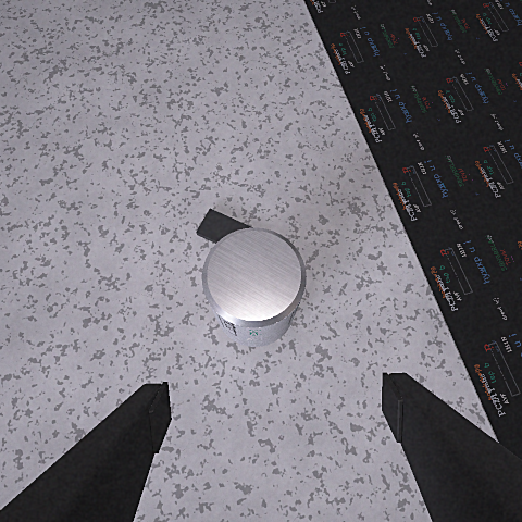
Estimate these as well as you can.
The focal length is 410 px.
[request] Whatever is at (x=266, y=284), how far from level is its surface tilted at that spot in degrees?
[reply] 0
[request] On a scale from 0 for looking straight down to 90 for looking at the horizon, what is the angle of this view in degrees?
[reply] 19
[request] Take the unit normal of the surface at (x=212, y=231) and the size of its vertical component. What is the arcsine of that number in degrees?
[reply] 89
